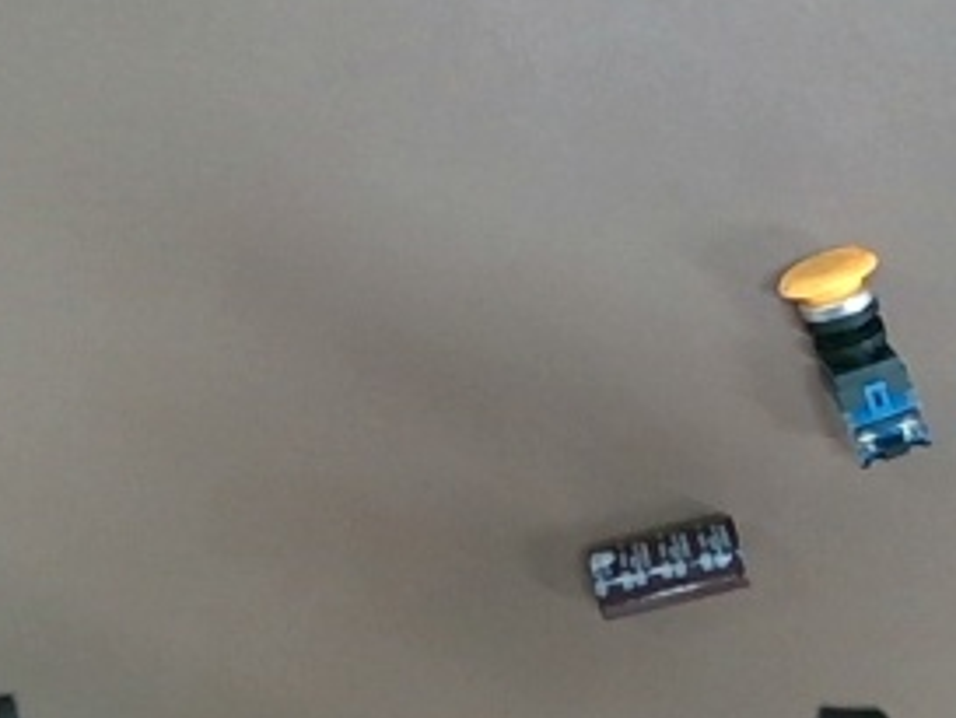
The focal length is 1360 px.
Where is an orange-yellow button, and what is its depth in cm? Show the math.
Position in the image: (828, 278)
Edge pixels: (783, 293), (876, 262)
Apparent size = √((876 - 783)² + (293 - 262)²) = 98 px
Physical size ≈ 3.7 cm
Distance from the camera = focal length × physical size / apparent size = 1360 × 3.7 / 98 = 51.3 cm
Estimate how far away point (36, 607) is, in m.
0.583
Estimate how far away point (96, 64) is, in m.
0.553
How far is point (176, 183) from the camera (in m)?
0.557
